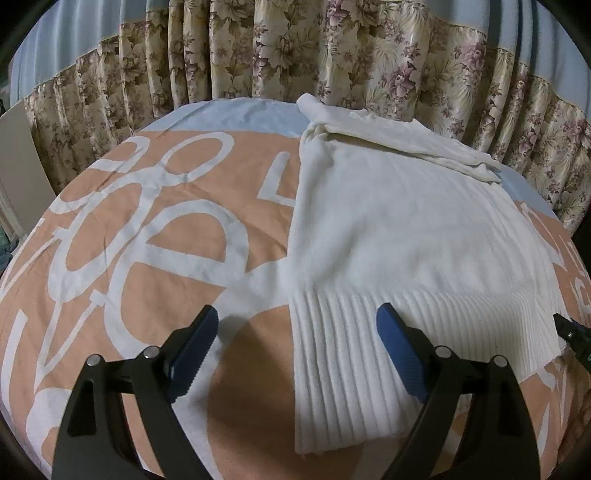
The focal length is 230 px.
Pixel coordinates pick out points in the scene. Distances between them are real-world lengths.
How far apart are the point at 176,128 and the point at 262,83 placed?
370 mm

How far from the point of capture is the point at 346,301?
12.7 cm

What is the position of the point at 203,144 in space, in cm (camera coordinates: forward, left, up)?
(28.7, 13.3, 14.1)

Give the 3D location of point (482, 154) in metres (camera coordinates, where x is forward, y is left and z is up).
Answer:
(0.327, -0.387, 0.182)

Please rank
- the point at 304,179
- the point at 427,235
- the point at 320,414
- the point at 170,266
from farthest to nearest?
the point at 304,179 > the point at 427,235 > the point at 170,266 > the point at 320,414

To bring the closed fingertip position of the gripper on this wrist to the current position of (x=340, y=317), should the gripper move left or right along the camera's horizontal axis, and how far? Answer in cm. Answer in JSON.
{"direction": "right", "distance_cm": 2.4}

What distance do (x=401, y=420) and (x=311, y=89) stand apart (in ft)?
2.761

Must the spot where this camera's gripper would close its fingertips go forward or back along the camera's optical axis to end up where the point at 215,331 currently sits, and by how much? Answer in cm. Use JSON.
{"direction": "back", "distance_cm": 2.6}

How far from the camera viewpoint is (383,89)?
0.562 m

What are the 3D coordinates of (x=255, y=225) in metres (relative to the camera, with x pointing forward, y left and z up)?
(0.178, 0.032, 0.014)

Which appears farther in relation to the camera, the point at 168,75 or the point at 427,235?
the point at 168,75

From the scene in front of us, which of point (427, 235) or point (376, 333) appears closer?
point (376, 333)

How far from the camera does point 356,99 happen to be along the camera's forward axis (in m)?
0.645

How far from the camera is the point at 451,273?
14.8cm

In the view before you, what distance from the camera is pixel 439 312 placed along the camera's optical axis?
0.120 meters

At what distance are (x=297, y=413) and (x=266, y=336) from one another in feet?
0.152

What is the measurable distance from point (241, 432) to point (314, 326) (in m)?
0.069

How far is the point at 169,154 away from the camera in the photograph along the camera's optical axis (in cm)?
26.5

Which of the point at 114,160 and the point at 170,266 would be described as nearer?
the point at 170,266

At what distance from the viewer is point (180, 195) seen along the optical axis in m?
0.201

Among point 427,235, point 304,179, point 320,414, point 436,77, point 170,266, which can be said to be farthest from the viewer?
point 436,77

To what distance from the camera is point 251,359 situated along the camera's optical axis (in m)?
0.107

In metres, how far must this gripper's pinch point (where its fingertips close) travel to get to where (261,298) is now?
0.021

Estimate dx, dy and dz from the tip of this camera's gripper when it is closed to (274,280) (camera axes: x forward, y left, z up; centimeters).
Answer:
(1.4, 1.3, 1.0)

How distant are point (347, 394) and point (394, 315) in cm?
4.4

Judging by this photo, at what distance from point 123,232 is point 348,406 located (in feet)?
0.705

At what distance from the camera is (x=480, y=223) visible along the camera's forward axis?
7.97 inches
